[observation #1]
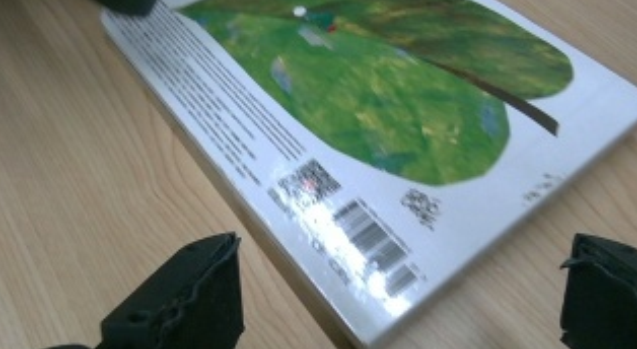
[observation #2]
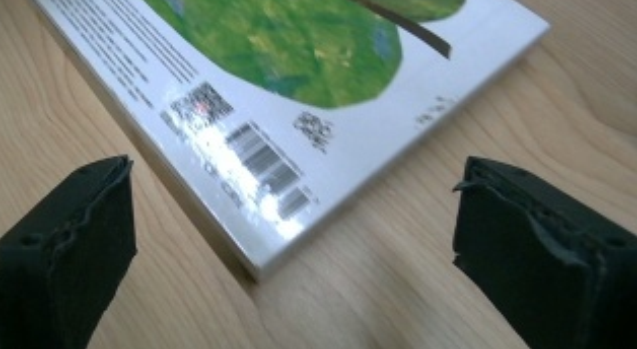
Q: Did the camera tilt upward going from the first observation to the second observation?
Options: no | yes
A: no
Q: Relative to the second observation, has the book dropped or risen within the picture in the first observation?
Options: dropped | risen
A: dropped
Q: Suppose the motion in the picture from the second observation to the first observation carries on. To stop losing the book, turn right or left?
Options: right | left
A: right
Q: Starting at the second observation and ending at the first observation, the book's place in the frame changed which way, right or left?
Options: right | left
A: right
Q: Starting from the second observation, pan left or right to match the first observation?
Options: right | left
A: left
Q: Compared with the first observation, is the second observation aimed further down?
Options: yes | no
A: yes
